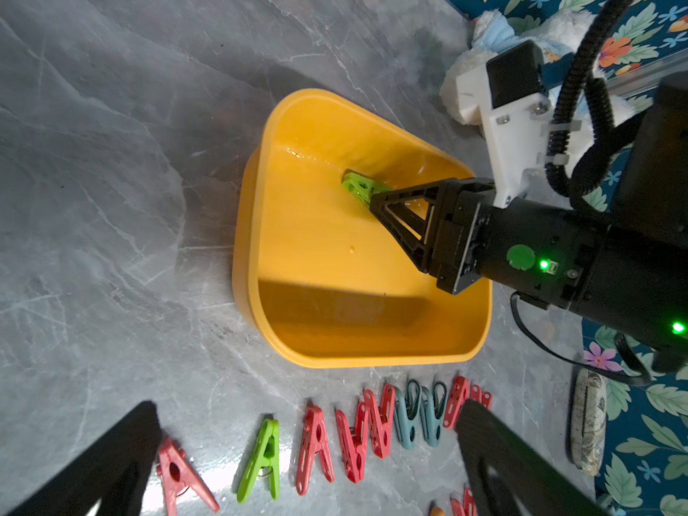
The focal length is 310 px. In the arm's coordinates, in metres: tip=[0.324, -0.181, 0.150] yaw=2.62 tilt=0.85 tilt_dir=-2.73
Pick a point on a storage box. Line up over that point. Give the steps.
Storage box: pixel (250, 269)
Where the gripper would land: (200, 355)
Gap right in the image ~ 0.002 m
Gap up in the image ~ 0.047 m
Image right, in the arm's axes = (cos(yaw), sin(yaw)) = (cos(2.62), sin(2.62)) = (-0.867, 0.498)
Image up, in the arm's axes = (-sin(yaw), cos(yaw)) = (-0.498, -0.867)
Move = gap right * image right + gap up * image up = 0.002 * (-0.867, 0.498) + 0.047 * (-0.498, -0.867) = (-0.025, -0.040) m
Target = tip + move = (0.324, -0.181) + (-0.025, -0.040) = (0.299, -0.221) m
Length of the move = sqrt((-0.025)**2 + (-0.040)**2) = 0.047 m
Lined up to begin with (within 0.02 m)? 0.047 >= 0.02, so no
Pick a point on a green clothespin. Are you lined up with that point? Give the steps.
Green clothespin: pixel (358, 187)
Where the gripper would land: (200, 355)
Gap right in the image ~ 0.118 m
Gap up in the image ~ 0.124 m
Image right, in the arm's axes = (cos(yaw), sin(yaw)) = (cos(2.62), sin(2.62)) = (-0.867, 0.498)
Image up, in the arm's axes = (-sin(yaw), cos(yaw)) = (-0.498, -0.867)
Move = gap right * image right + gap up * image up = 0.118 * (-0.867, 0.498) + 0.124 * (-0.498, -0.867) = (-0.164, -0.049) m
Target = tip + move = (0.324, -0.181) + (-0.164, -0.049) = (0.160, -0.230) m
Length of the move = sqrt((-0.164)**2 + (-0.049)**2) = 0.171 m
Lined up (within 0.02 m)? 0.171 >= 0.02, so no
